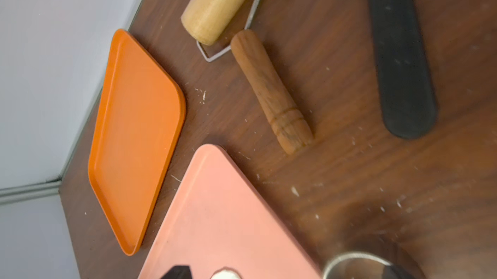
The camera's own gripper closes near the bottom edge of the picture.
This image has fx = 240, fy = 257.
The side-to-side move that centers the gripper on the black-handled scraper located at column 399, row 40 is 8.3 cm right.
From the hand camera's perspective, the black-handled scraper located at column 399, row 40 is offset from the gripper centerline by 7.4 cm up.
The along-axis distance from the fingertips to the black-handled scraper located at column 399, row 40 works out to 10.6 cm.
